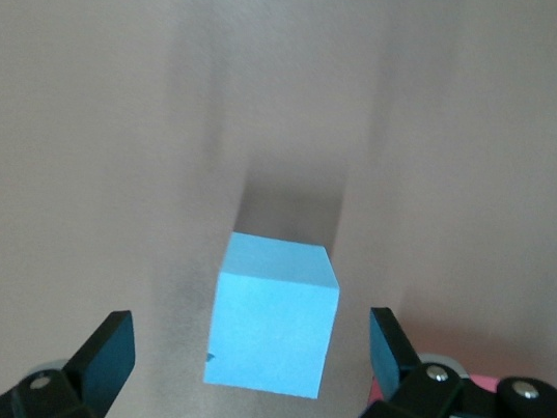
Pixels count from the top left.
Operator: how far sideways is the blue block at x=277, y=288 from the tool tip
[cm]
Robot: Right by 1.1 cm
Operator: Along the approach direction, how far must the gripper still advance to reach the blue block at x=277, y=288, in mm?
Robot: 32 mm
